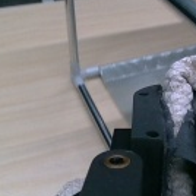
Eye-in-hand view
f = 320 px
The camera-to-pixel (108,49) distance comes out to 44.5 centimetres.
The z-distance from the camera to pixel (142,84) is 38.6 centimetres.
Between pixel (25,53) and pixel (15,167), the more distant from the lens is pixel (25,53).
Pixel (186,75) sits 10.7 centimetres from the camera.
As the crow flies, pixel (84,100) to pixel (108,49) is 10.9 centimetres.
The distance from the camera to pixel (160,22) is 49.9 centimetres.
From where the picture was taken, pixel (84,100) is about 36.7 centimetres away.
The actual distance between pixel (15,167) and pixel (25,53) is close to 18.3 centimetres.
